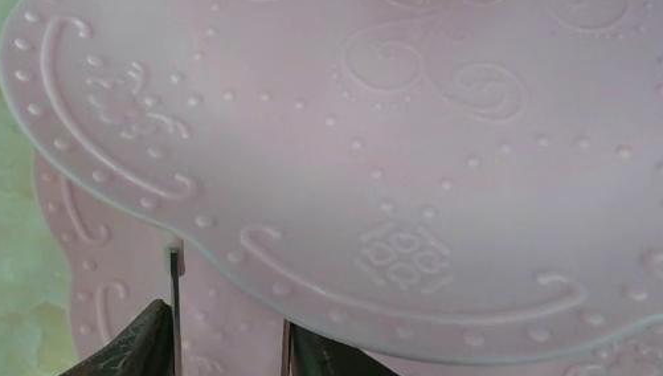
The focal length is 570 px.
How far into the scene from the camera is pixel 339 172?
0.11 meters

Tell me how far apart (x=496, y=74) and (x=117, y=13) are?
0.268ft

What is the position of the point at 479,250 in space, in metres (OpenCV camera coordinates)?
(0.025, 0.011, 0.101)

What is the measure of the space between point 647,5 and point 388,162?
6.8 centimetres

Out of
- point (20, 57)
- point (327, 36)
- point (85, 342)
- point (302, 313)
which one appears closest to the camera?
point (302, 313)

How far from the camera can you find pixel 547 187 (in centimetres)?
11.2

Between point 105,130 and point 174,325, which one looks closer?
point 105,130

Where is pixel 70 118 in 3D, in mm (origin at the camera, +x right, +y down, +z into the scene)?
(-48, -13, 102)

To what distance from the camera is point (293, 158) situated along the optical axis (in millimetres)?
113

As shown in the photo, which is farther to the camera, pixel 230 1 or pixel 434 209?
pixel 230 1

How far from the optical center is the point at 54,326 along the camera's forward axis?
0.648ft

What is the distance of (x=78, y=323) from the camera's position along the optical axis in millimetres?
181

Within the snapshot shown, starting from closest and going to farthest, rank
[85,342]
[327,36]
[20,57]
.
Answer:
[20,57] < [327,36] < [85,342]

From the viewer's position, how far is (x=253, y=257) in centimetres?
9.2

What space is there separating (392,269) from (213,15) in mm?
70

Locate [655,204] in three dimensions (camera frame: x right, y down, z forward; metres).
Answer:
(0.057, 0.003, 0.109)

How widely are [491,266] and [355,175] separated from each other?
3.0cm

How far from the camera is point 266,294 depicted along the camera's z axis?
0.285ft

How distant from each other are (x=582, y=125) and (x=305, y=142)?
0.178 ft

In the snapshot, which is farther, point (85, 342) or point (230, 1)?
point (85, 342)

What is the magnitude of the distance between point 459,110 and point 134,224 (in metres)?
0.14

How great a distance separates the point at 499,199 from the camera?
0.360ft

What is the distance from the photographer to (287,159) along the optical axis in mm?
113
